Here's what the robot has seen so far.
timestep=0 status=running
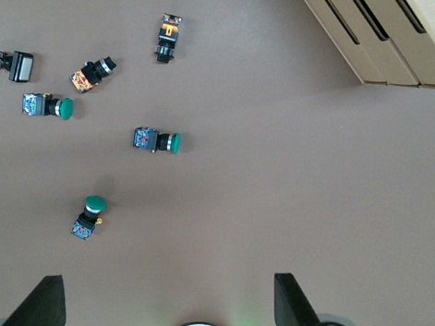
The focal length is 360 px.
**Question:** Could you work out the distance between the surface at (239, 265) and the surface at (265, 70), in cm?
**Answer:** My estimate is 37.2 cm.

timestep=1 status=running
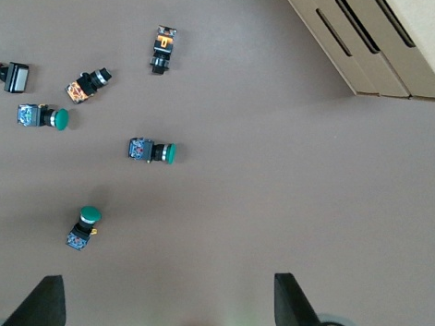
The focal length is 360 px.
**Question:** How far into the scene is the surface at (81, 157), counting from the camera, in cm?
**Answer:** Roughly 63.6 cm from the viewpoint.

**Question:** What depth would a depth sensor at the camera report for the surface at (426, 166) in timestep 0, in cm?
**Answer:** Approximately 67.2 cm.

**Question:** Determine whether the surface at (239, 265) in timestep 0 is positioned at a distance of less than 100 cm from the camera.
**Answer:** Yep

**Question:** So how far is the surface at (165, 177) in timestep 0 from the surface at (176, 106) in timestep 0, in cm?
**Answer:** It comes to 13.2 cm.

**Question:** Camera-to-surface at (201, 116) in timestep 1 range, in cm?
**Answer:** The depth is 63.2 cm.

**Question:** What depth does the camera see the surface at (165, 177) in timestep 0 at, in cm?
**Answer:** Around 65.7 cm.

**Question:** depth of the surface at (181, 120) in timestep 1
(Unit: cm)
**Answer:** Roughly 63.1 cm.

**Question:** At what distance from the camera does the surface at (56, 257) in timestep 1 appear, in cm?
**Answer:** Close to 67.9 cm.

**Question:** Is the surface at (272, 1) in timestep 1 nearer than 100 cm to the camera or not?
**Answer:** Yep

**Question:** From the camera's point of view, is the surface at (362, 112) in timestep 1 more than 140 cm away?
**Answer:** Nope

